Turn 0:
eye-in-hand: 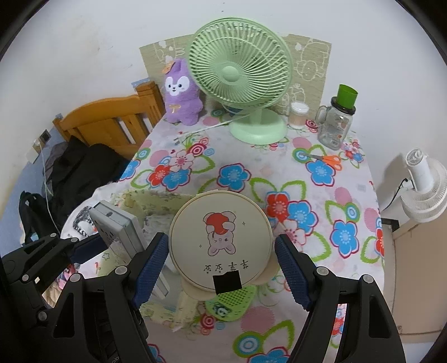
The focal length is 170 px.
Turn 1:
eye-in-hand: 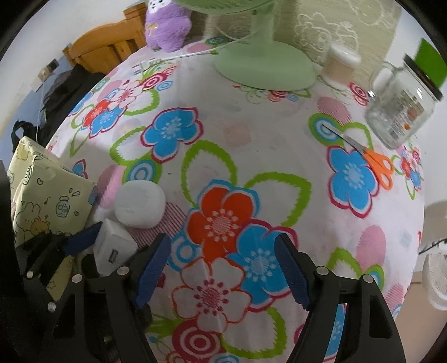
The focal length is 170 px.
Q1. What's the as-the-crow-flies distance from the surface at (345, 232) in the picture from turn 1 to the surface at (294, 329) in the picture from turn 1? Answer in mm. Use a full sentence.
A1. As the crow flies, the surface at (345, 232) in the picture from turn 1 to the surface at (294, 329) in the picture from turn 1 is 106 mm.

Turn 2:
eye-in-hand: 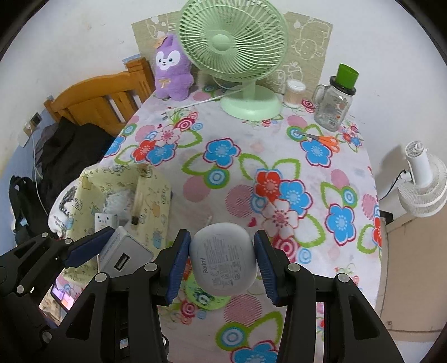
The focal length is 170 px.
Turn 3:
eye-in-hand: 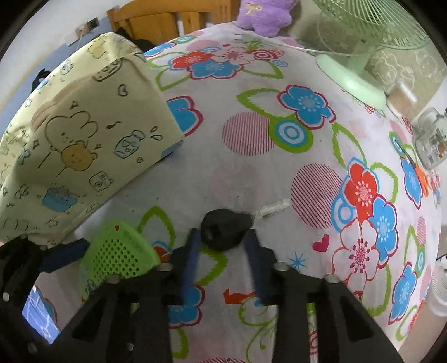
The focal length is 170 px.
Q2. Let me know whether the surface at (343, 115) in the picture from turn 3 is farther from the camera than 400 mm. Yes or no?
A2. No.

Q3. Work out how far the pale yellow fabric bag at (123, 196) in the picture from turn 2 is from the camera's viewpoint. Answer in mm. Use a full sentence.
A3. The depth of the pale yellow fabric bag at (123, 196) in the picture from turn 2 is 281 mm.

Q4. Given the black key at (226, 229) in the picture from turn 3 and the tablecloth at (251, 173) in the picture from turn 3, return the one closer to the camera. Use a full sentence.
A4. Between the black key at (226, 229) in the picture from turn 3 and the tablecloth at (251, 173) in the picture from turn 3, the lens is nearest to the black key.

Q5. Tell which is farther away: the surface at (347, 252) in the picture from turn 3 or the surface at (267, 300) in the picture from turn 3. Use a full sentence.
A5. In terms of distance to the camera, between the surface at (347, 252) in the picture from turn 3 and the surface at (267, 300) in the picture from turn 3 the larger belongs to the surface at (347, 252) in the picture from turn 3.

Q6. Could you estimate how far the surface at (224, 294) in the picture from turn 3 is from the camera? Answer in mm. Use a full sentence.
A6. Seen from the camera, the surface at (224, 294) in the picture from turn 3 lies at a depth of 111 mm.

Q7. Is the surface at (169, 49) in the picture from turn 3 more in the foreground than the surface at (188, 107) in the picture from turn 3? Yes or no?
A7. No.

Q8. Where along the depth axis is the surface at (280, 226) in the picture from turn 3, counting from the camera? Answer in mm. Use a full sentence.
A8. Looking through the camera, the surface at (280, 226) in the picture from turn 3 is about 128 mm away.

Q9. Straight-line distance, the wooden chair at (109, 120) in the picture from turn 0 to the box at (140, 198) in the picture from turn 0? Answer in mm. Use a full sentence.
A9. In the real scene, the wooden chair at (109, 120) in the picture from turn 0 and the box at (140, 198) in the picture from turn 0 are separated by 647 mm, point to point.

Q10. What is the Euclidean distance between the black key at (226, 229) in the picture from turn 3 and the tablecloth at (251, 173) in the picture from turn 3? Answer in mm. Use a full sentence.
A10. The black key at (226, 229) in the picture from turn 3 and the tablecloth at (251, 173) in the picture from turn 3 are 53 mm apart.

